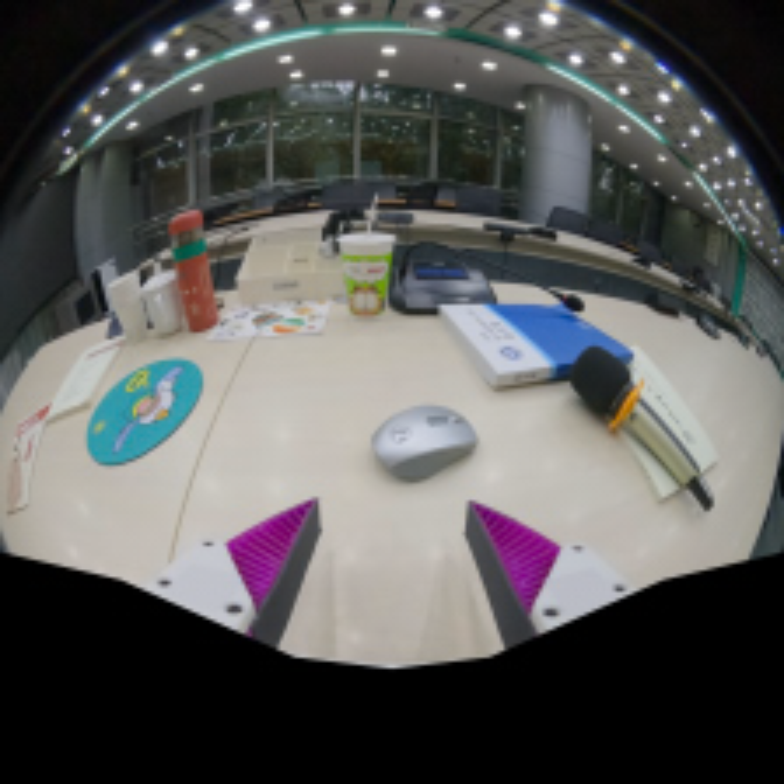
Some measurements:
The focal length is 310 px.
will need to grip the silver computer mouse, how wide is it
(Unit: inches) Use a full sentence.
A grasp on the silver computer mouse requires a jaw opening of about 2.3 inches.
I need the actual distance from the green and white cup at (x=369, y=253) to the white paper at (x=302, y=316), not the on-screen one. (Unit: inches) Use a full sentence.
In the real scene, the green and white cup at (x=369, y=253) and the white paper at (x=302, y=316) are separated by 6.6 inches, point to point.
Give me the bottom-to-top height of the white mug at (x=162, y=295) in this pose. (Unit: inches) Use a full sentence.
In this pose, the height of the white mug at (x=162, y=295) is 4.5 inches.
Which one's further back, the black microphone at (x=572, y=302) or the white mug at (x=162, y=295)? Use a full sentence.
When the black microphone at (x=572, y=302) and the white mug at (x=162, y=295) are compared by camera distance, the farther is the black microphone.
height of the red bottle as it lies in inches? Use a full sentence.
In this pose, the height of the red bottle is 8.1 inches.
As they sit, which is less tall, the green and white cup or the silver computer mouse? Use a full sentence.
Of the green and white cup and the silver computer mouse, the silver computer mouse is less tall.
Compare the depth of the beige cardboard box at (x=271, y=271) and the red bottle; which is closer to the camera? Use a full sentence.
Out of the beige cardboard box at (x=271, y=271) and the red bottle, closest to the camera is the red bottle.
